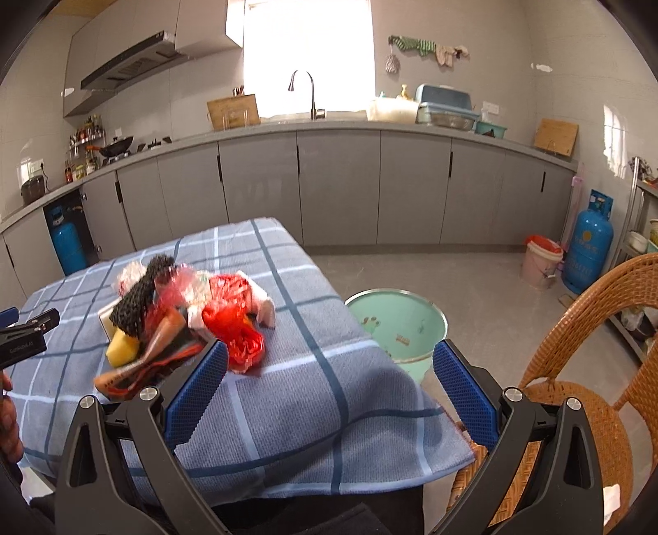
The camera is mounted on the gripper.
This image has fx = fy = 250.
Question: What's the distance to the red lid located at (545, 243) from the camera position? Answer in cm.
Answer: 111.6 centimetres

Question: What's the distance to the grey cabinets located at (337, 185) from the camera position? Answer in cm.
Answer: 128.1 centimetres

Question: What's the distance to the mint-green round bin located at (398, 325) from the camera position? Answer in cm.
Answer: 58.7 centimetres

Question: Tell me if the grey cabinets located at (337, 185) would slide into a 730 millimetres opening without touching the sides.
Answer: yes

